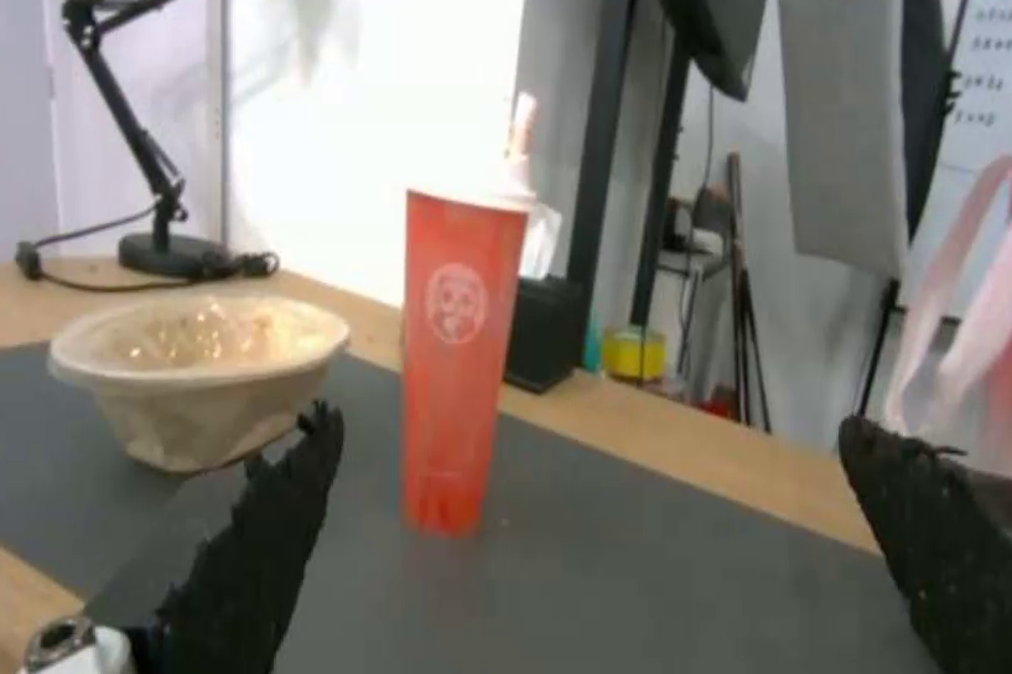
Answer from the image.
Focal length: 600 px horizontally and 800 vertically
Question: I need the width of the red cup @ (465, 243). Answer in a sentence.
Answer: The red cup @ (465, 243) has a width of 6.5 centimeters.

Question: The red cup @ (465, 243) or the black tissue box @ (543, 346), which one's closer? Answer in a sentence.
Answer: In the depth comparison of the black tissue box @ (543, 346) and the red cup @ (465, 243), the closer one is the red cup.

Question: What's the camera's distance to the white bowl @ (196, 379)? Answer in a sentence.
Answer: Relative to the camera, the white bowl @ (196, 379) sits at a depth of 37.1 centimeters.

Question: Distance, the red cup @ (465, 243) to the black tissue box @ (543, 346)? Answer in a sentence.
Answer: The vector from the red cup @ (465, 243) to the black tissue box @ (543, 346) has a length of 35.6 centimeters.

